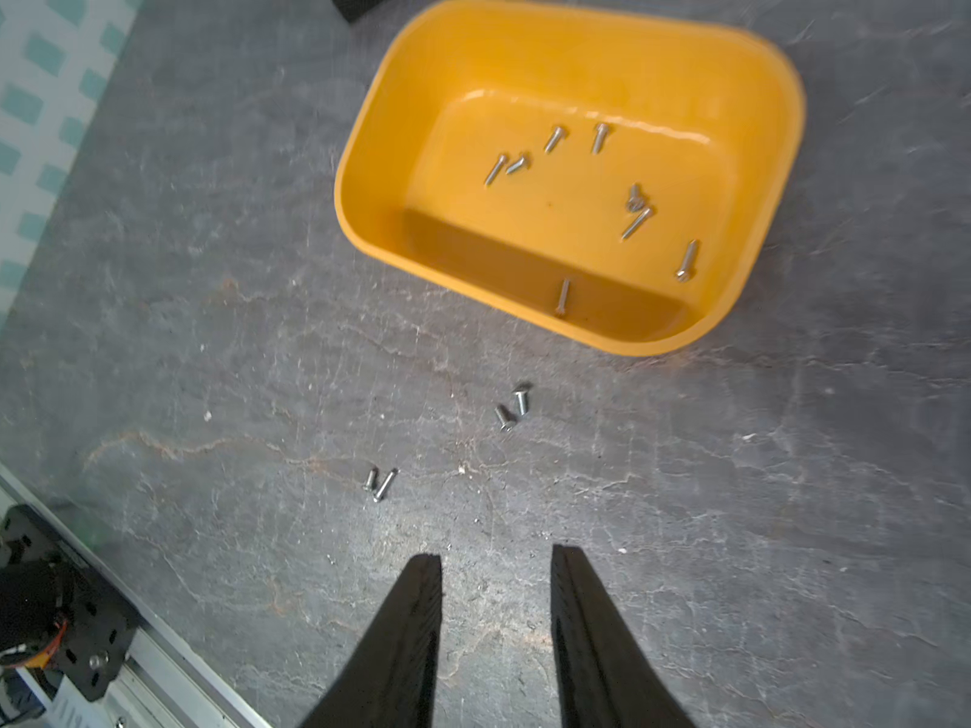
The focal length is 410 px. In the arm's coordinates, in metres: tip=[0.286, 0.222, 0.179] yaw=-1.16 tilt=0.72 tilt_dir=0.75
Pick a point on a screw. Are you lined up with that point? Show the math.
Screw: at (693, 246)
Where the gripper would land, going straight down: (574, 498)
Gap right in the picture: about 0.078 m
Gap up in the picture: about 0.143 m
Picture right, in the arm's axes = (cos(yaw), sin(yaw)) = (cos(-1.16), sin(-1.16)) = (0.399, -0.917)
Picture up, in the arm's axes = (-sin(yaw), cos(yaw)) = (0.917, 0.399)
Move = gap right * picture right + gap up * picture up = 0.078 * (0.399, -0.917) + 0.143 * (0.917, 0.399) = (0.162, -0.014) m
Target = tip + move = (0.286, 0.222) + (0.162, -0.014) = (0.448, 0.208) m
Length of the move = sqrt(0.162^2 + (-0.014)^2) = 0.163 m
Lined up (within 0.02 m)? 0.163 >= 0.02, so no
